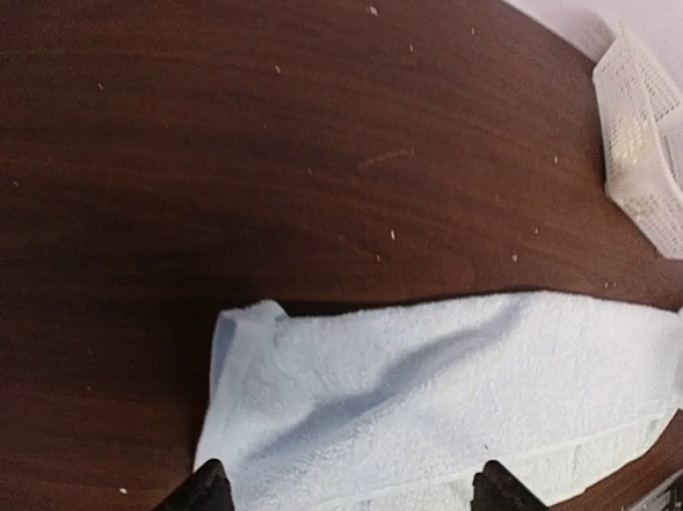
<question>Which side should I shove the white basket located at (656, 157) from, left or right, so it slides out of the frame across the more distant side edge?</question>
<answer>Right.</answer>
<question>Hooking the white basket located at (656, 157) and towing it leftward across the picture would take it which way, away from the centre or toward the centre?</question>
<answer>Toward the centre.</answer>
